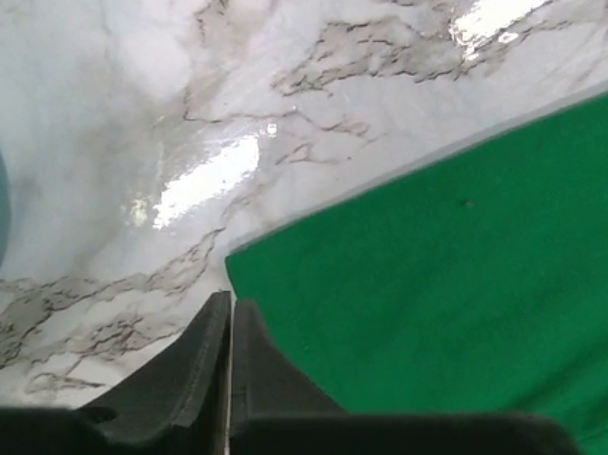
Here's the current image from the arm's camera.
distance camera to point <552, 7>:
17.8cm.
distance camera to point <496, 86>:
18.4cm.
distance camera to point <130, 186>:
19.8cm.
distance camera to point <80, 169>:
19.8cm.
